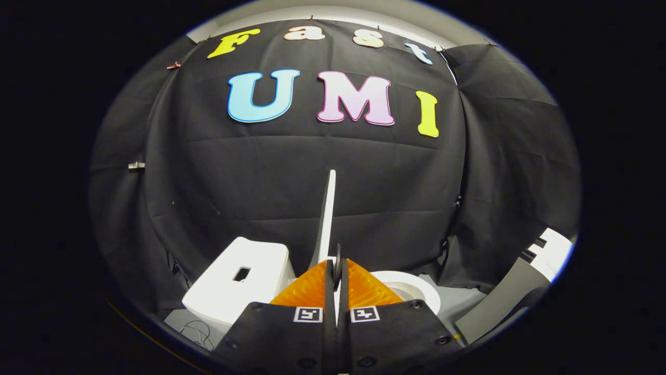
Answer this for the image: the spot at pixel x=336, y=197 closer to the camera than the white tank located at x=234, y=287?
No.
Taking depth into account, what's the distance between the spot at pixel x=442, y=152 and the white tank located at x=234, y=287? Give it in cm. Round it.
Around 123cm.
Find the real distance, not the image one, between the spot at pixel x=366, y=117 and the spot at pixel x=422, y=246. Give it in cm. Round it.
Around 101cm.
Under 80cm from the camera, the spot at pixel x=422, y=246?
No.
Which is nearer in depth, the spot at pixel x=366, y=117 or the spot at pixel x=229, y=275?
The spot at pixel x=229, y=275.
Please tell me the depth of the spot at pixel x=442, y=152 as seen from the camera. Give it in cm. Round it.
Around 89cm.
